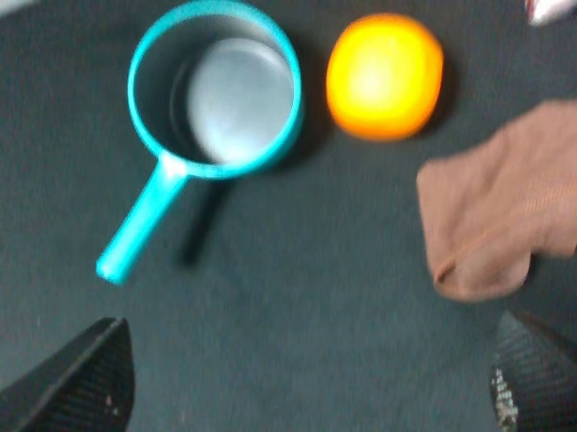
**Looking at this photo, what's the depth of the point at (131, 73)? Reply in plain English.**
The camera is 37.2 cm from the point at (131, 73).

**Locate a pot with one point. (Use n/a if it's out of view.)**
(217, 90)

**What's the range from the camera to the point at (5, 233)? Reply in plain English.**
I'd say 43.4 cm.

